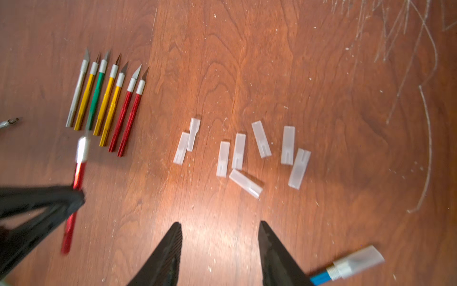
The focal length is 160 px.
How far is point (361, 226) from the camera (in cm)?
16.2
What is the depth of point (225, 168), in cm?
20.1
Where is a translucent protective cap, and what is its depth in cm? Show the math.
Location: (367, 257)
Edge pixels: (328, 274), (379, 252)
Apparent size = sqrt((379 - 328)^2 + (274 - 252)^2) = 56 px
Actual size: about 5.2 cm
Distance from the camera = focal length * actual size / apparent size = 160 * 5.2 / 56 = 14.9 cm
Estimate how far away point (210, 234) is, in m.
0.202
